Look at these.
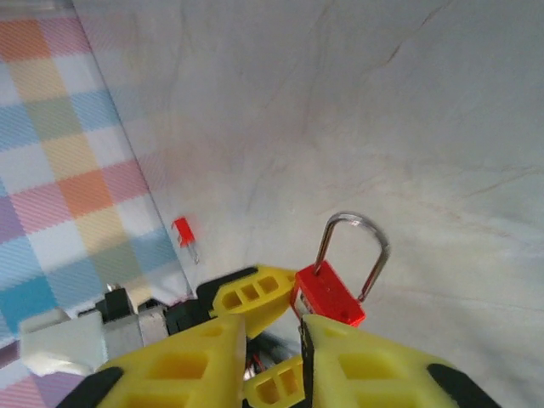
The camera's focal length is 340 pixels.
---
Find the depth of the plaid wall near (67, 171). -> about 72.1 cm
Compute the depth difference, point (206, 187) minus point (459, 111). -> about 30.1 cm
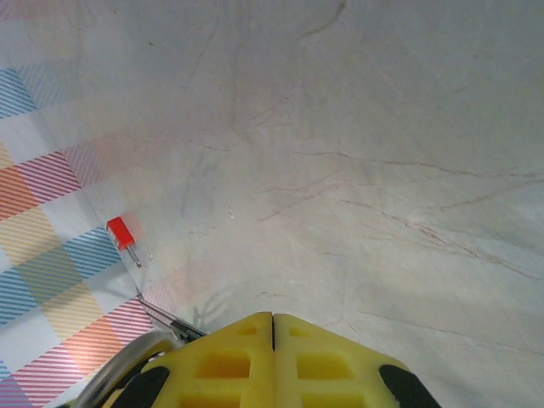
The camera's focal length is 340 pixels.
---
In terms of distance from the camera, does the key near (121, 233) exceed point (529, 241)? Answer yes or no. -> yes
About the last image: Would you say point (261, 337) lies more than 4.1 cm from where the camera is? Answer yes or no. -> yes
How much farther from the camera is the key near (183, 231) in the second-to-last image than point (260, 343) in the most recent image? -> 51.1 cm
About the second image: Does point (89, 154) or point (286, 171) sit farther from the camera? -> point (89, 154)
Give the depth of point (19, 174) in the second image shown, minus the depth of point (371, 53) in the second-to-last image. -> 45.8 cm
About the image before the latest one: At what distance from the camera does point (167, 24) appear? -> about 37.6 cm
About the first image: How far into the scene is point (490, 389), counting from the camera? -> about 19.8 cm
